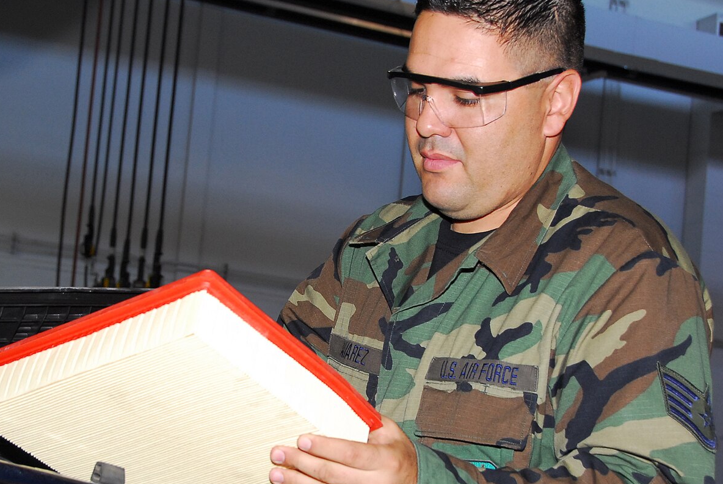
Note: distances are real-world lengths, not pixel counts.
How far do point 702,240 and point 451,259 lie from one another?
7.71 m

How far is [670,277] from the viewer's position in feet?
4.62

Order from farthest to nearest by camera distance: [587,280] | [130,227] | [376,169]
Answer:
1. [376,169]
2. [130,227]
3. [587,280]

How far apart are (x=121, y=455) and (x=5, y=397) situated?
14 centimetres

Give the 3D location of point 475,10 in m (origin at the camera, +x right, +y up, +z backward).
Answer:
(0.16, 0.33, -1.58)

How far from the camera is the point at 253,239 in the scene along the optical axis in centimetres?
774

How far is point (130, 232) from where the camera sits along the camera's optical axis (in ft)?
23.0

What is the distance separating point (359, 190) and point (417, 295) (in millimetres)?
6499

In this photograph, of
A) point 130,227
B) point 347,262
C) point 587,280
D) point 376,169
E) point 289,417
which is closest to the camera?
point 289,417

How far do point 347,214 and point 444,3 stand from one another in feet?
21.2

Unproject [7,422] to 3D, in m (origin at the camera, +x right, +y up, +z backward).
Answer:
(-0.34, -0.17, -1.00)

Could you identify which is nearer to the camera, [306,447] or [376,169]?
[306,447]

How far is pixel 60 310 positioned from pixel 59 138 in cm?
593

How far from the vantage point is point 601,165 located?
8.92 metres

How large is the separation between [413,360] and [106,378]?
75cm

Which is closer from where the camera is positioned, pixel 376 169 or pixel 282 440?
pixel 282 440

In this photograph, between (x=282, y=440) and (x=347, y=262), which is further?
(x=347, y=262)

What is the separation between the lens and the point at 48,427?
1.00m

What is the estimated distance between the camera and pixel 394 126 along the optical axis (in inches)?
329

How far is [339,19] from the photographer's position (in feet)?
22.9

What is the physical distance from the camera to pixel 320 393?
37.7 inches

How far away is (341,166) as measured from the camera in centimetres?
809

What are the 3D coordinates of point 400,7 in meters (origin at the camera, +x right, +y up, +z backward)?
(0.24, 1.47, -6.84)
